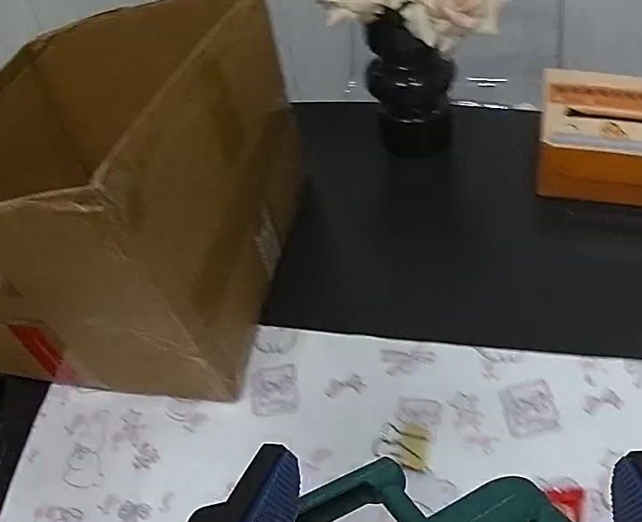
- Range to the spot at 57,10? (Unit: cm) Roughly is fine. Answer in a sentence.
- The spot at 57,10 appears at a camera distance of 148 cm.
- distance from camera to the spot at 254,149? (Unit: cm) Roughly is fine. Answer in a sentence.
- The camera sees the spot at 254,149 at a depth of 44 cm.
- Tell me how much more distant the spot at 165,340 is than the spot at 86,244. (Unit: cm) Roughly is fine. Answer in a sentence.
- The front-to-back separation from the spot at 86,244 back to the spot at 165,340 is 7 cm.
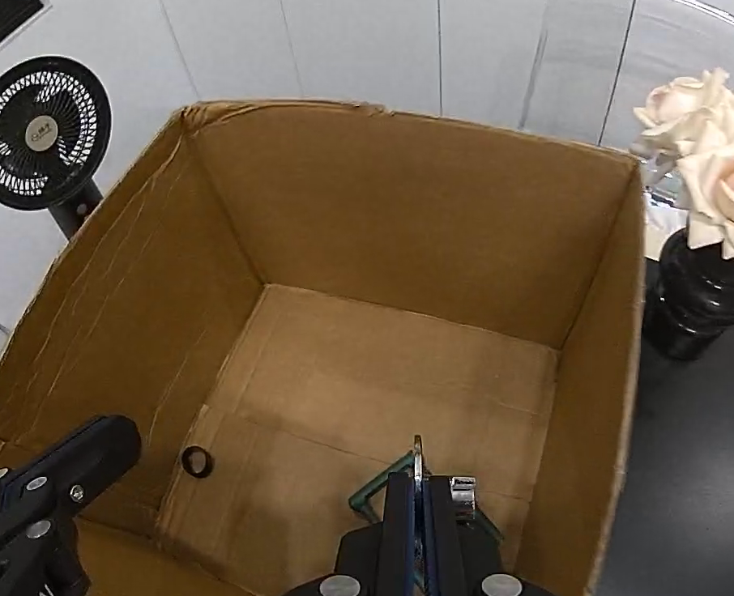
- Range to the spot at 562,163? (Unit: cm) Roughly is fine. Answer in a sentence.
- The spot at 562,163 appears at a camera distance of 24 cm.
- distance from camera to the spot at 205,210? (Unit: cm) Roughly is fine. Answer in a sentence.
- The camera sees the spot at 205,210 at a depth of 37 cm.
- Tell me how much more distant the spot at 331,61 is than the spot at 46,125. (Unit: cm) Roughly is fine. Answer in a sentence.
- The front-to-back separation from the spot at 46,125 back to the spot at 331,61 is 68 cm.
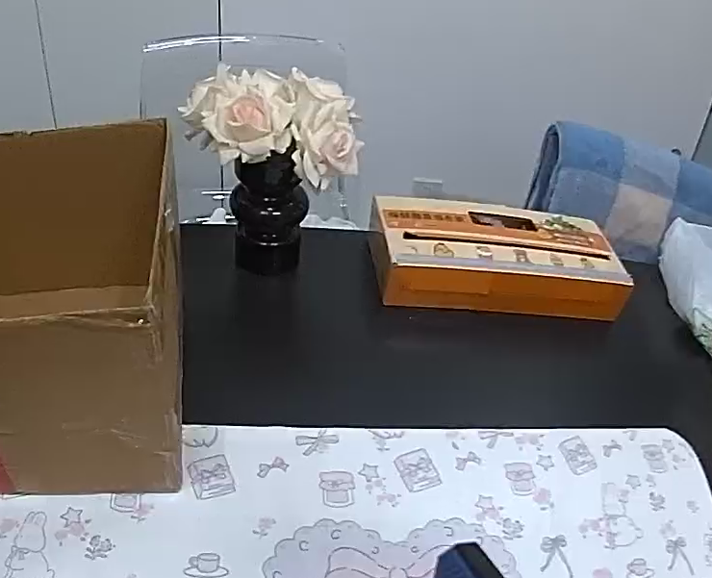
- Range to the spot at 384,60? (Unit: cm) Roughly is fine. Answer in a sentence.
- The spot at 384,60 appears at a camera distance of 139 cm.
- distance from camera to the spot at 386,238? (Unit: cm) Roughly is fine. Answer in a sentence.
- The camera sees the spot at 386,238 at a depth of 70 cm.
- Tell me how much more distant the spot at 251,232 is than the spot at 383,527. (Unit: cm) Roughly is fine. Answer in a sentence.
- The front-to-back separation from the spot at 383,527 back to the spot at 251,232 is 20 cm.
